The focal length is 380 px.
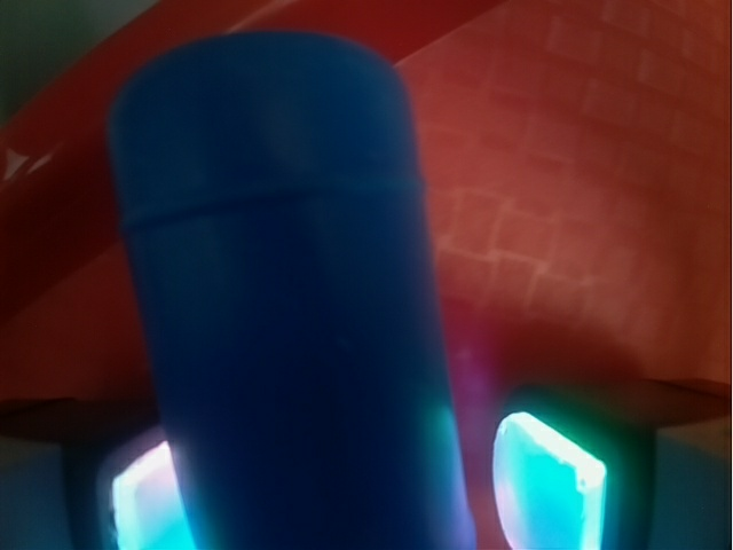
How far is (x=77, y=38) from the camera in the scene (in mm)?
74

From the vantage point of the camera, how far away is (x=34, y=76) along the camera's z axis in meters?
0.075

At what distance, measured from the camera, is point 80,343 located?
0.079m

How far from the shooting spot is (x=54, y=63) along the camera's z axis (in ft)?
0.245

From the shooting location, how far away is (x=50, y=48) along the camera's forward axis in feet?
0.243

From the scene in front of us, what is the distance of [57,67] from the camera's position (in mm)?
75

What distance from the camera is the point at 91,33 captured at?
0.074m

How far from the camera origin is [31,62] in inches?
2.90
